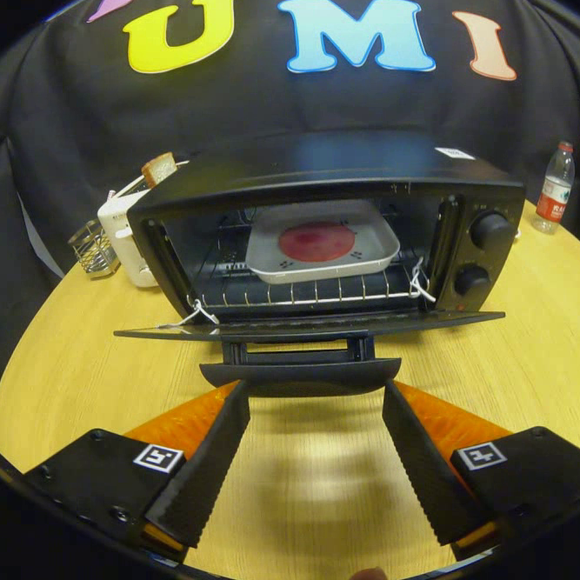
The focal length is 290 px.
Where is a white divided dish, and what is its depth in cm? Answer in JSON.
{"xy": [372, 252], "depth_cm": 28.5}
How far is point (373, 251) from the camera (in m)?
0.286
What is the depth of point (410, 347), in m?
0.278
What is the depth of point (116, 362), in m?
0.272
